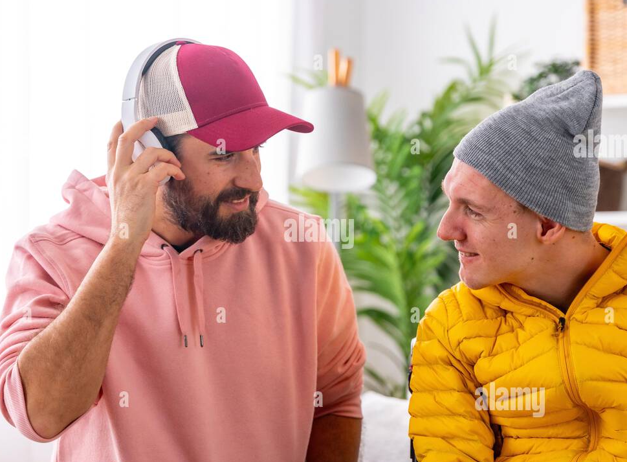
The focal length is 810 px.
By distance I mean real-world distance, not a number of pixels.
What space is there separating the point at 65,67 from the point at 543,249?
150cm

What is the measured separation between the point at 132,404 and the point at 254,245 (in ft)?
1.08

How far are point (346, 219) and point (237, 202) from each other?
2272mm

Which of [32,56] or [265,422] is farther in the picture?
[32,56]

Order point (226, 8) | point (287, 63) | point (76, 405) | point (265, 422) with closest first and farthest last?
point (76, 405) < point (265, 422) < point (226, 8) < point (287, 63)

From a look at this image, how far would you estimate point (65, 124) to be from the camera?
218 cm

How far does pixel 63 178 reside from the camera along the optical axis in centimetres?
219

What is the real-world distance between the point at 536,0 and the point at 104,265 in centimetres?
295

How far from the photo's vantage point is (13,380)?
1042mm

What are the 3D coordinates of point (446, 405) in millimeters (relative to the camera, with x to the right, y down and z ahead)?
(196, 257, 1183)

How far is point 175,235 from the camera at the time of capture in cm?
127

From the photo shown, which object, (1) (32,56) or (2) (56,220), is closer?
(2) (56,220)

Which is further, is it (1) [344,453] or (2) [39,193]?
(2) [39,193]

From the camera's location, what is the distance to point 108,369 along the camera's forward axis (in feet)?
3.80

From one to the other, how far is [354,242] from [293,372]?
2021 mm

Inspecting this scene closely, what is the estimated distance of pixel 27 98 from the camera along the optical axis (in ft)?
6.82

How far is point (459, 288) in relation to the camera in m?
1.24

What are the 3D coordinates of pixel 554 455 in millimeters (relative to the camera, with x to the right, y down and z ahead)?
(348, 322, 1150)

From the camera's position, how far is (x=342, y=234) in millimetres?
3265

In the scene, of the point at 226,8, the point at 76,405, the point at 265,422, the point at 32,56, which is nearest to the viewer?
the point at 76,405

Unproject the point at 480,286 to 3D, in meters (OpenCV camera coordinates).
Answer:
(0.24, 0.08, 1.16)

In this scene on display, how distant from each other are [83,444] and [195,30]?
1716mm

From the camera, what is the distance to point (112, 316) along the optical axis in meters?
1.05
